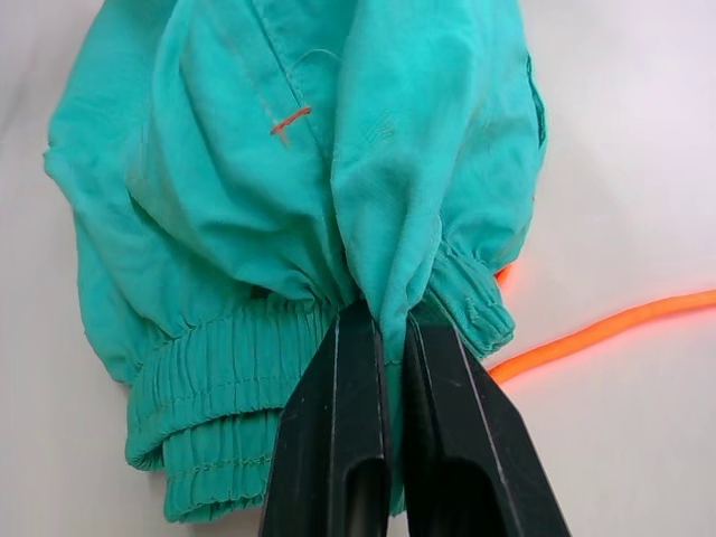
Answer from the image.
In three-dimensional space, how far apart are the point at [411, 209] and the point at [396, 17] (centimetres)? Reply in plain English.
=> Straight-line distance, the point at [411, 209] to the point at [396, 17]: 4.5 cm.
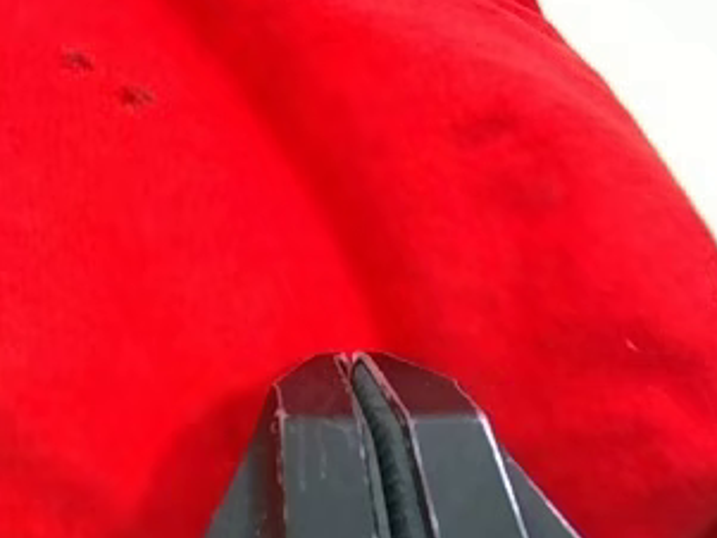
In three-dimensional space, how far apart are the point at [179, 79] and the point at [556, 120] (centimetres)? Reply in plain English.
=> Straight-line distance, the point at [179, 79] to the point at [556, 120]: 4.5 cm.
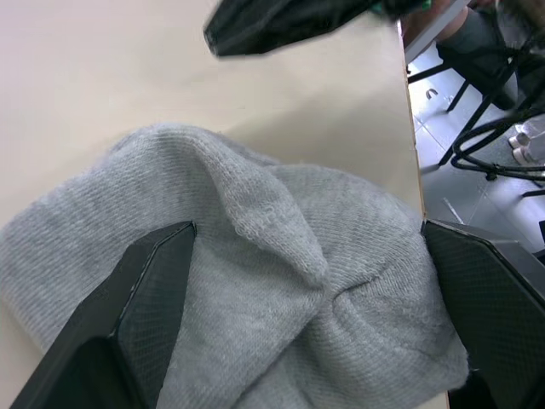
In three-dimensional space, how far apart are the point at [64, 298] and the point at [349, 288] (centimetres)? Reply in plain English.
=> Straight-line distance, the point at [64, 298] to the point at [349, 288]: 7.1 cm.
